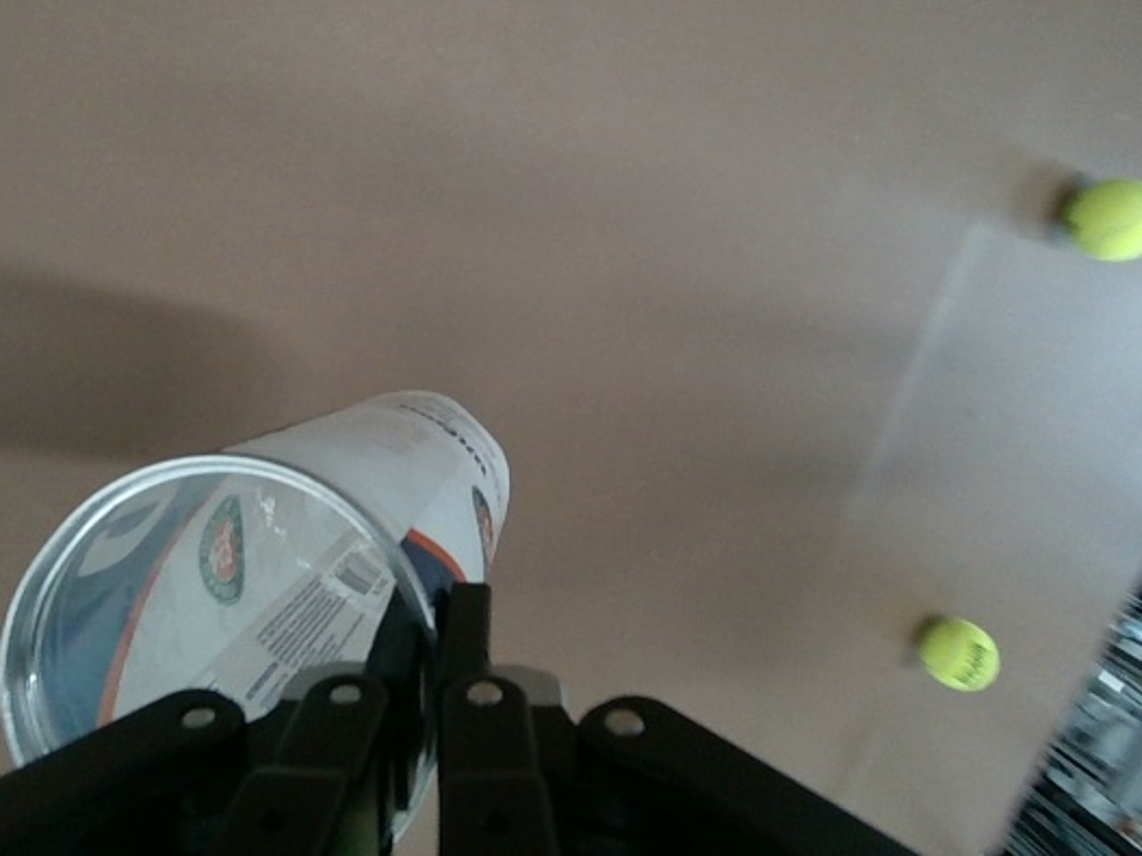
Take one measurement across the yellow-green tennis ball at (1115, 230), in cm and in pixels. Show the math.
Physical size ≈ 7.0 cm
Opposite edges: (1115, 180), (1115, 261)
Size in the image = 261 - 180 = 81 px
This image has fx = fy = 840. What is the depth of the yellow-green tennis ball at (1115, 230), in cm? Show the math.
Distance = focal length * physical size / size in the image = 840 * 7.0 / 81 = 72.6 cm
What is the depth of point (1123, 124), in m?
0.731
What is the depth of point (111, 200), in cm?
34.8
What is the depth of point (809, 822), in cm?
9.3
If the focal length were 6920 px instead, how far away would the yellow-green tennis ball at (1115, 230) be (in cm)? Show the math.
Distance = focal length * physical size / size in the image = 6920 * 7.0 / 81 = 598.0 cm
